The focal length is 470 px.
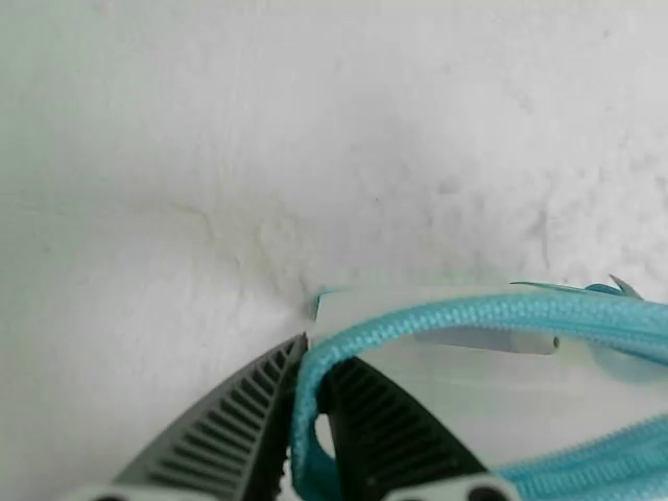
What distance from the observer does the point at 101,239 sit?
29.5cm

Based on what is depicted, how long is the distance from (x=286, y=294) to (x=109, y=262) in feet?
0.367

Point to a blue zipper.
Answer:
(470, 314)

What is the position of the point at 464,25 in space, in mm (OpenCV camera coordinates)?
(87, -149, 312)

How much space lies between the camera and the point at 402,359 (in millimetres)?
257

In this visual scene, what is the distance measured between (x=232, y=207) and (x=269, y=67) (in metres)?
0.096

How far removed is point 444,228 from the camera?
29.7 cm

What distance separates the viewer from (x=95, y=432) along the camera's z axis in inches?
11.09

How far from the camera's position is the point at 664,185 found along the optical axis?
0.988 feet

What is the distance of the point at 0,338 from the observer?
289 mm

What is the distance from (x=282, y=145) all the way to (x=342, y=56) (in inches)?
2.81

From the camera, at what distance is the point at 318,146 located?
302 mm

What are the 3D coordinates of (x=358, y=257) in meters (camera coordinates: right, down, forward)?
(0.016, 0.004, 0.294)

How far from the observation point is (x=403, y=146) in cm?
30.2

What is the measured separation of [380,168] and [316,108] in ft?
0.188
